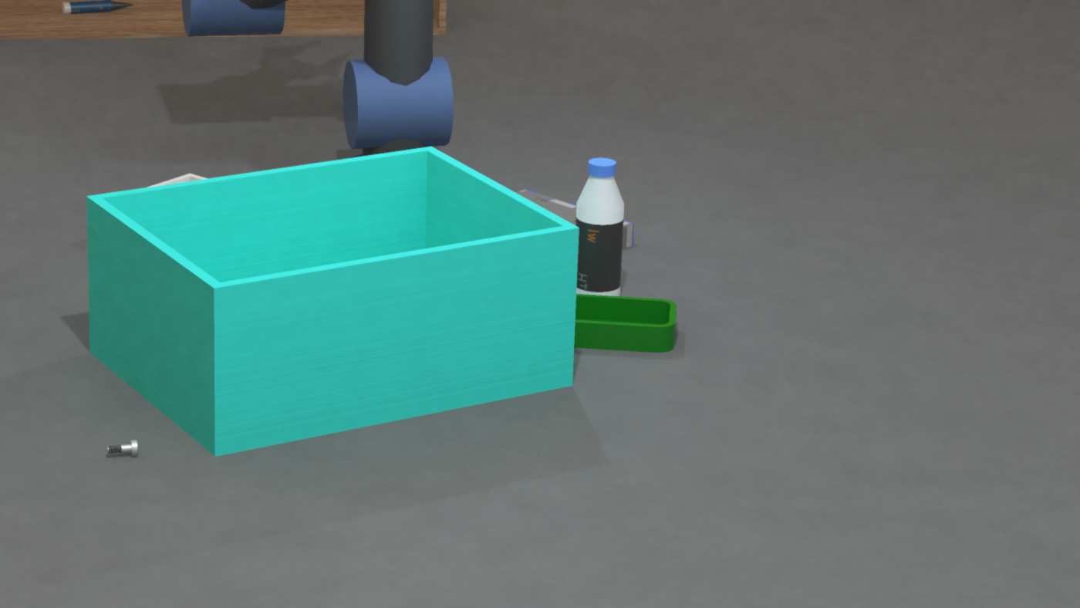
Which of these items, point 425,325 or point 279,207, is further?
point 279,207

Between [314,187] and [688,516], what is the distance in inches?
24.76

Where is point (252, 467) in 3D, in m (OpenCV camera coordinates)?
(-0.270, 0.153, 2.644)

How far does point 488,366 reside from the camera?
2801 millimetres

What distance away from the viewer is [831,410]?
111.32 inches

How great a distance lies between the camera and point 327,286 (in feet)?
8.76

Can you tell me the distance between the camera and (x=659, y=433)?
2.76 meters

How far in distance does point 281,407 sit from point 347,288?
0.427 feet

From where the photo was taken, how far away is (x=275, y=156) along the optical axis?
3.55 meters

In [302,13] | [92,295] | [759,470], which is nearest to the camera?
[759,470]

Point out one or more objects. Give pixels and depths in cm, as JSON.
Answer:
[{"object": "tray", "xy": [625, 323], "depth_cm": 295.5}, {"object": "bottle", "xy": [600, 231], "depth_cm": 305.8}]

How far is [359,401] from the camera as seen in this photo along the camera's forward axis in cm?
273.1

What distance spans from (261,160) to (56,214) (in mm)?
324

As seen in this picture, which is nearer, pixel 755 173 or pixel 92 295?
pixel 92 295

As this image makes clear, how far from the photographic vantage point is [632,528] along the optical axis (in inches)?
100.21

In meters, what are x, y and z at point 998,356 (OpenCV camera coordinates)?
(0.487, 0.056, 2.983)

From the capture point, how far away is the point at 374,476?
103.71 inches

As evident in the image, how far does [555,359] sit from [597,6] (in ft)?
5.15
